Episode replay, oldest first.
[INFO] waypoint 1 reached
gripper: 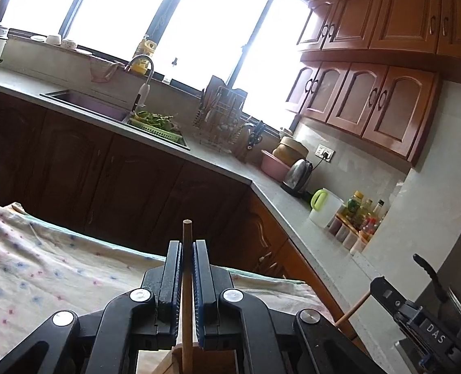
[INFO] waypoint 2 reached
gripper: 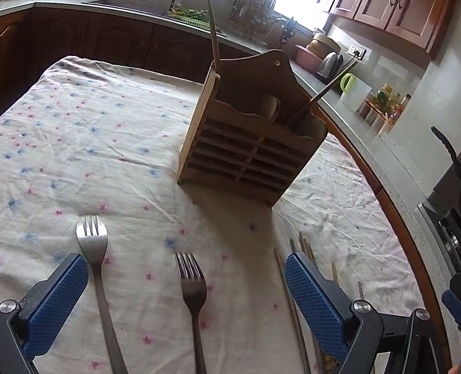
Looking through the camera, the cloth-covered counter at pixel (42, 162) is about 0.23 m away.
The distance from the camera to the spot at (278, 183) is 0.33 m.
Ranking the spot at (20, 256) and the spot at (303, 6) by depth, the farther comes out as the spot at (303, 6).
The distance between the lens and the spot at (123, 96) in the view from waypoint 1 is 1.43 m.
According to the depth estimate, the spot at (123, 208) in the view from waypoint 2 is 0.24 m from the camera.
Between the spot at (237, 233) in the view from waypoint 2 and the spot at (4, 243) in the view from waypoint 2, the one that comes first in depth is the spot at (4, 243) in the view from waypoint 2.
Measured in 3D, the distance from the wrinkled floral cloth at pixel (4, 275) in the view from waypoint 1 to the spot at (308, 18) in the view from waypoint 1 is 2.15 m.
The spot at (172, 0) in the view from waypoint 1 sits 1.44 m from the camera.
